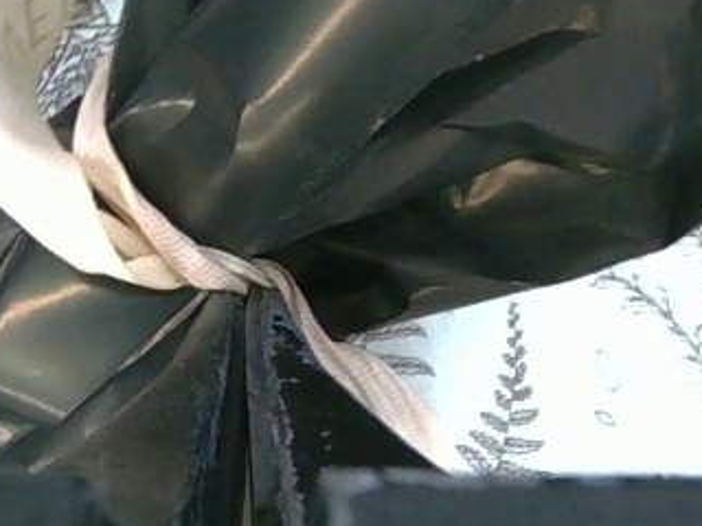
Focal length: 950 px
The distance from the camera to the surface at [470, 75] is 13.0 centimeters.
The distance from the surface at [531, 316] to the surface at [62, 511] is 16.7 centimeters.
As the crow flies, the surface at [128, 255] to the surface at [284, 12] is 4.6 centimeters.
